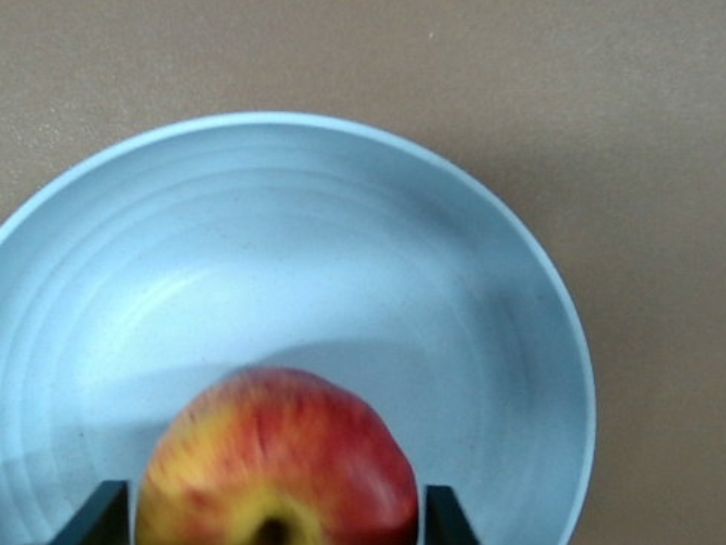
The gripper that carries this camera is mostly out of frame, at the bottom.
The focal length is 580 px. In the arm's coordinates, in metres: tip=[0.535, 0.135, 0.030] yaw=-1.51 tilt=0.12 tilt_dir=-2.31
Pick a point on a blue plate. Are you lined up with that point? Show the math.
Blue plate: pixel (214, 245)
Spot straight below the gripper: (277, 525)
Offset right in the image ~ -0.016 m
Offset up in the image ~ 0.079 m
Image right, in the arm's axes = (cos(yaw), sin(yaw)) = (cos(-1.51), sin(-1.51)) = (0.061, -0.998)
Image up, in the arm's axes = (-sin(yaw), cos(yaw)) = (0.998, 0.061)
Move = offset right * image right + offset up * image up = -0.016 * (0.061, -0.998) + 0.079 * (0.998, 0.061) = (0.078, 0.021) m
New position = tip + move = (0.535, 0.135) + (0.078, 0.021) = (0.613, 0.156) m
Length of the move = sqrt(0.078**2 + 0.021**2) = 0.081 m
Lined up (within 0.02 m)? 0.081 >= 0.02, so no
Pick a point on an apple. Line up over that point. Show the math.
Apple: pixel (276, 524)
Spot straight below the gripper: (277, 525)
Offset right in the image ~ -0.001 m
Offset up in the image ~ 0.018 m
Image right, in the arm's axes = (cos(yaw), sin(yaw)) = (cos(-1.51), sin(-1.51)) = (0.061, -0.998)
Image up, in the arm's axes = (-sin(yaw), cos(yaw)) = (0.998, 0.061)
Move = offset right * image right + offset up * image up = -0.001 * (0.061, -0.998) + 0.018 * (0.998, 0.061) = (0.018, 0.002) m
New position = tip + move = (0.535, 0.135) + (0.018, 0.002) = (0.553, 0.137) m
Length of the move = sqrt(0.018**2 + 0.002**2) = 0.018 m
Lined up to begin with (within 0.02 m)? 0.018 < 0.02, so yes
